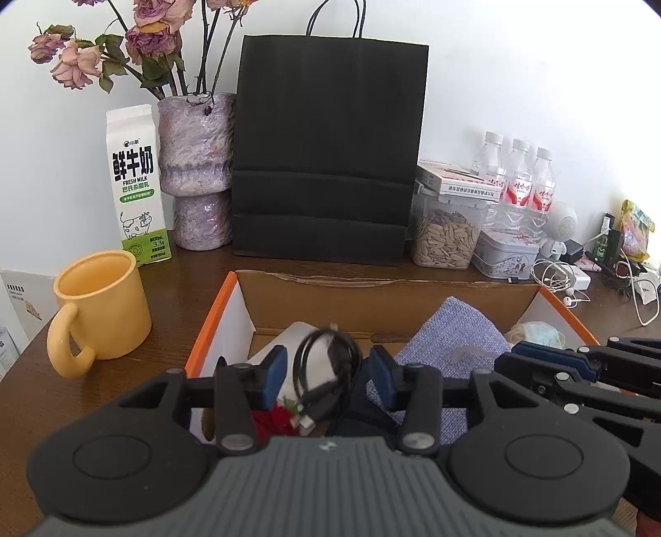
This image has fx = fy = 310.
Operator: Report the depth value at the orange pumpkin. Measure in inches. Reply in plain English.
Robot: No orange pumpkin in view, so I can't say.
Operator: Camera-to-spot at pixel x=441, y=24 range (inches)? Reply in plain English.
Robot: The distance from the camera to the spot at pixel x=441, y=24 is 14.6 in.
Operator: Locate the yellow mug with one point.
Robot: x=99, y=306
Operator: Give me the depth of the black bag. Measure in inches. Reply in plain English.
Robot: The black bag lies at roughly 15.7 in from the camera.
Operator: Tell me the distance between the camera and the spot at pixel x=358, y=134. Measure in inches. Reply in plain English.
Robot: The image puts the spot at pixel x=358, y=134 at a depth of 14.8 in.
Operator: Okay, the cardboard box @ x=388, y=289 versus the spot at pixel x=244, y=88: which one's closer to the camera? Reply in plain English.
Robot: For the cardboard box @ x=388, y=289 versus the spot at pixel x=244, y=88, closer to the camera is the cardboard box @ x=388, y=289.
